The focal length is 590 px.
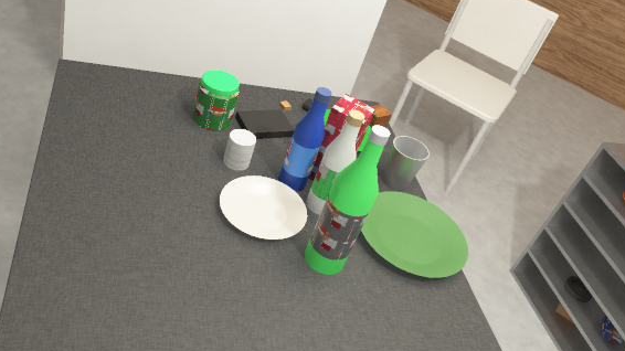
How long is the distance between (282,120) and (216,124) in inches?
6.45

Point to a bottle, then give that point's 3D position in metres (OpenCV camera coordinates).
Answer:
(335, 161), at (0.042, -0.026, 1.115)

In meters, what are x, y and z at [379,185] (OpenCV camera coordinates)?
(0.149, 0.023, 1.329)

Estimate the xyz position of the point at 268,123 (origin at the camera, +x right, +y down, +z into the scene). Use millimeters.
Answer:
(-100, -120, 1354)

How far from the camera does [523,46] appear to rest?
2709 millimetres

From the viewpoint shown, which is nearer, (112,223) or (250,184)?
(112,223)

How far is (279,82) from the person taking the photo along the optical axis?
175.9 cm

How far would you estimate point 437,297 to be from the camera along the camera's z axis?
3.673 ft

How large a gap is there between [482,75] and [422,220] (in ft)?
5.749

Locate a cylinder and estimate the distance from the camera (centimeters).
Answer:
[239, 149], 119.1 centimeters

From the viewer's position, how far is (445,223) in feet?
4.156

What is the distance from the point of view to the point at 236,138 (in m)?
1.196

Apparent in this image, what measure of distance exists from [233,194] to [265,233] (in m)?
0.111

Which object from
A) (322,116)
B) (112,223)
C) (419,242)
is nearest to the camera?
(112,223)

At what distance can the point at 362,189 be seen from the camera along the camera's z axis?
96.3cm

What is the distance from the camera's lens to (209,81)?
1249mm

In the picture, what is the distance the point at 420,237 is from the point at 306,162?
283 mm

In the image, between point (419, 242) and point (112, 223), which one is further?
point (419, 242)

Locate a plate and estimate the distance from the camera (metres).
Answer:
(415, 235), 1.229 metres

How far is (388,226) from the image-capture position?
122.5cm
